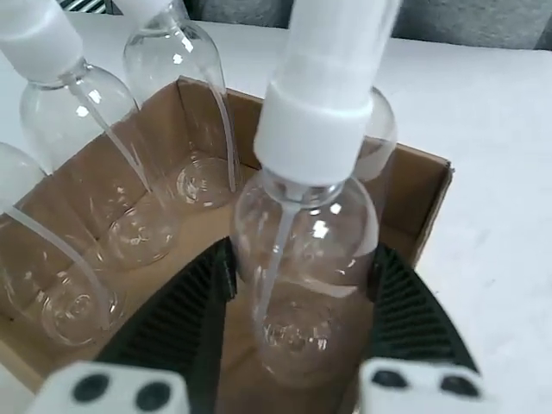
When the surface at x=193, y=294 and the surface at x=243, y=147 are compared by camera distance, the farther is the surface at x=243, y=147.
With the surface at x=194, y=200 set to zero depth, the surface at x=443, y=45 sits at 0.115 m.
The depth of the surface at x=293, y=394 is 0.170 m.
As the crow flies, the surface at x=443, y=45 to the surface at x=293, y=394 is 0.320 m.
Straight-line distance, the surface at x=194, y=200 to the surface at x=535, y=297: 0.189 m.
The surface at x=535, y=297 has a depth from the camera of 0.193 m.
